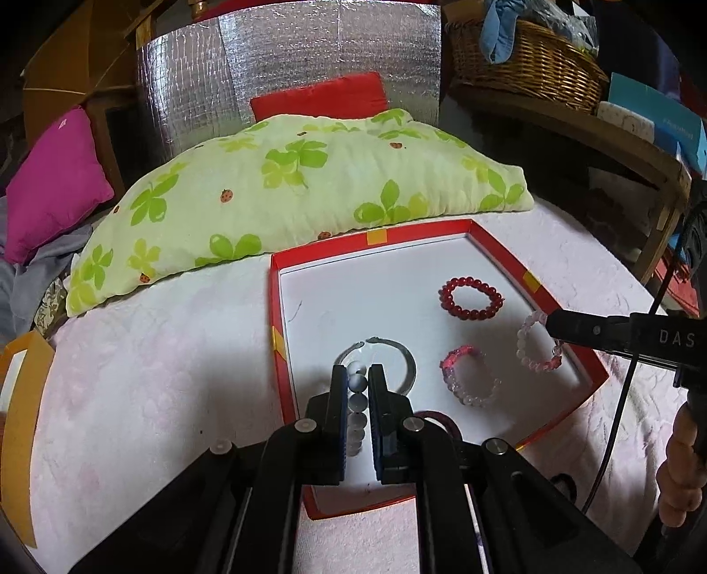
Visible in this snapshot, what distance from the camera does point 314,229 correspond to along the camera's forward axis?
347 mm

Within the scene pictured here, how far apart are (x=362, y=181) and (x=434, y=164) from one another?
0.119 m

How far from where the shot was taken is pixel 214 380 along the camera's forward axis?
21.7 centimetres

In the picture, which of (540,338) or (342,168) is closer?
(540,338)

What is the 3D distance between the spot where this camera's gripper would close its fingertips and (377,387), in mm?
29

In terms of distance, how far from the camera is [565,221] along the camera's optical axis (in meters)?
0.423

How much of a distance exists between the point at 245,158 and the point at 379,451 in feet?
1.322

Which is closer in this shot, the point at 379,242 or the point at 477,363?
the point at 477,363

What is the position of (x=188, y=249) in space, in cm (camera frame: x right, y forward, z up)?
(-22.1, 31.1, 7.3)

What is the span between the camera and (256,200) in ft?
1.048

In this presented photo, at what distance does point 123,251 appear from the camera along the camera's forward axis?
29.0 centimetres

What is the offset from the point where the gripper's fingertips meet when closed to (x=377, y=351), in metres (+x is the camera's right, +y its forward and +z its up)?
(0.020, 0.094, -0.006)

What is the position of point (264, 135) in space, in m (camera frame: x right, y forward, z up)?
(-0.162, 0.405, 0.305)

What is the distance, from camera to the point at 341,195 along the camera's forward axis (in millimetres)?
341

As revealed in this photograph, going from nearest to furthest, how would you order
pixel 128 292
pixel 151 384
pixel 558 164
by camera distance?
pixel 151 384
pixel 128 292
pixel 558 164

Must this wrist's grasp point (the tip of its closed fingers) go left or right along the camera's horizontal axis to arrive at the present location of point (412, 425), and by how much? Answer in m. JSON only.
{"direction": "right", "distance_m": 0.019}

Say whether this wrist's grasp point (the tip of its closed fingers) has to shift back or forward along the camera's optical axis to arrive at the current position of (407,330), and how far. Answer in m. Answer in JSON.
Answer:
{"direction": "forward", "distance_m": 0.107}

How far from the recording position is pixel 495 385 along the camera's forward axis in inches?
7.58

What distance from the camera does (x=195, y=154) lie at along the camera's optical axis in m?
0.351

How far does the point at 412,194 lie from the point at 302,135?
0.722 feet

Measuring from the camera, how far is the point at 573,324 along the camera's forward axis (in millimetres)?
123

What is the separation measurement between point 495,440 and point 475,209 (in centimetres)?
41.7

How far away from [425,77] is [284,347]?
94.1cm

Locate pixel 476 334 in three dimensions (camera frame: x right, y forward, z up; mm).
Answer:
(113, 231, -28)

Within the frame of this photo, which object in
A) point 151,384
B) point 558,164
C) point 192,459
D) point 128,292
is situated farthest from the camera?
point 558,164

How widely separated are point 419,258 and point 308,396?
0.656 ft

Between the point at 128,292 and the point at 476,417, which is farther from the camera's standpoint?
the point at 128,292
